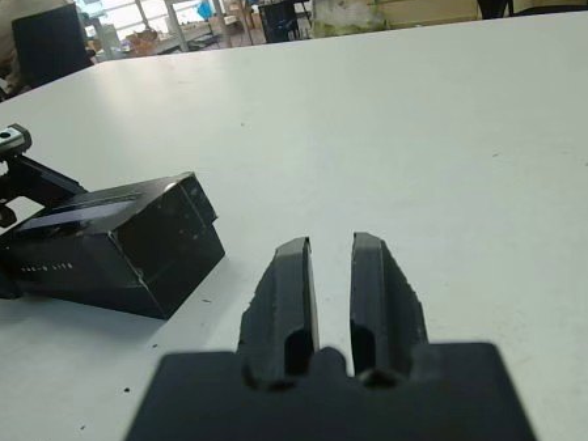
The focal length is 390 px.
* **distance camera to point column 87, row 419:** 142 mm.
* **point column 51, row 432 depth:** 141 mm.
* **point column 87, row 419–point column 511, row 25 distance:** 622 mm.
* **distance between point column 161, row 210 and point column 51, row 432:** 93 mm.
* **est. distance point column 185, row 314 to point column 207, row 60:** 681 mm.
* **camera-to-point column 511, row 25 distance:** 518 mm.
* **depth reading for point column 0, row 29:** 1887 mm.
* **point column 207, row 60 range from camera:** 764 mm.
